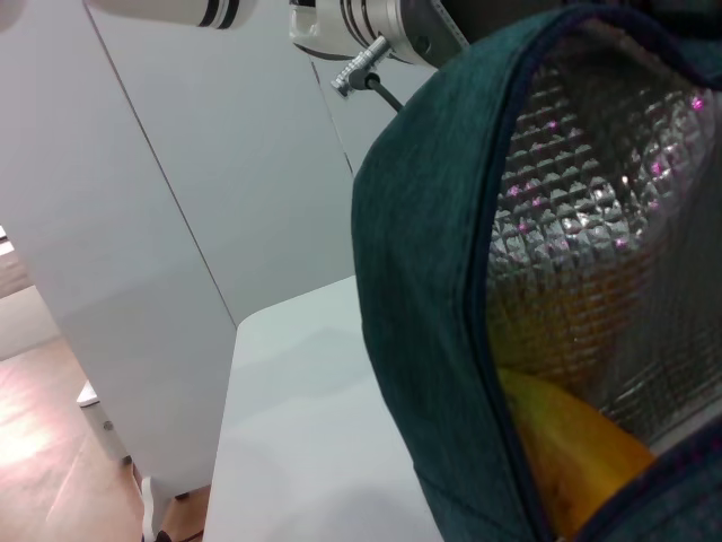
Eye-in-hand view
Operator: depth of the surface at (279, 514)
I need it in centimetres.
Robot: 37.2 cm
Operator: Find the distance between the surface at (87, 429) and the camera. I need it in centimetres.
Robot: 236.9 cm
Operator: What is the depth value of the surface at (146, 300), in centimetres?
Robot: 155.8 cm
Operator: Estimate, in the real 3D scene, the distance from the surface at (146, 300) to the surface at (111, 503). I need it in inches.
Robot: 27.3 in
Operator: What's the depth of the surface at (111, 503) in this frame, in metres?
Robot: 1.897 m
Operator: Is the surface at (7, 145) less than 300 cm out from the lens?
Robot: Yes
